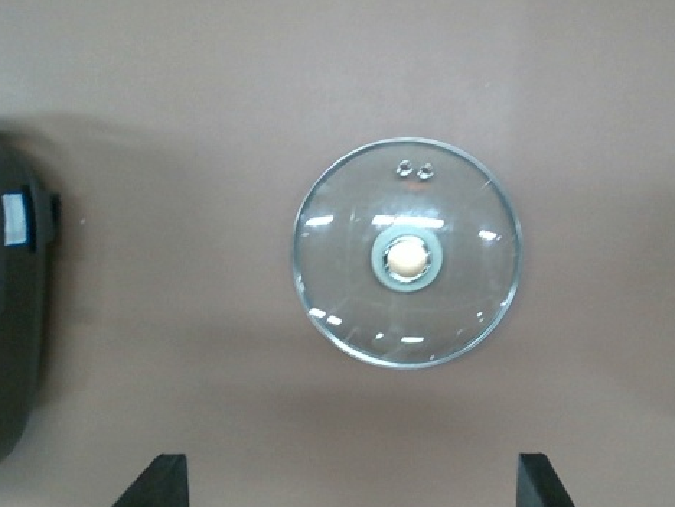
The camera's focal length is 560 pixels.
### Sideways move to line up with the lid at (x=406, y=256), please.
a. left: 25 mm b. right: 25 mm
b.

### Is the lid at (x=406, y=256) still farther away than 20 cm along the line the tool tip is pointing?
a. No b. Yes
b.

